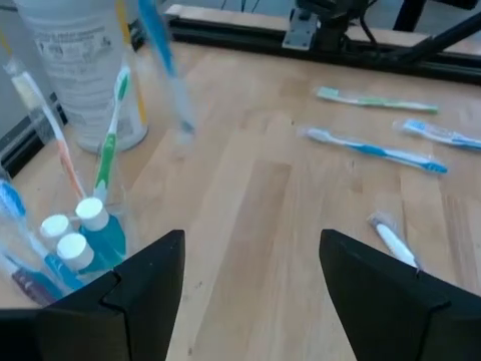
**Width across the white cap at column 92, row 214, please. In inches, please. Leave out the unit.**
0.8

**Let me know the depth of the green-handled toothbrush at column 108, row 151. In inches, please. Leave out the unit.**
11.7

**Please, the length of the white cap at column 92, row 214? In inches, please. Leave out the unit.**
1.1

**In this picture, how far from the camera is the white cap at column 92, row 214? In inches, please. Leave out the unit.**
10.5

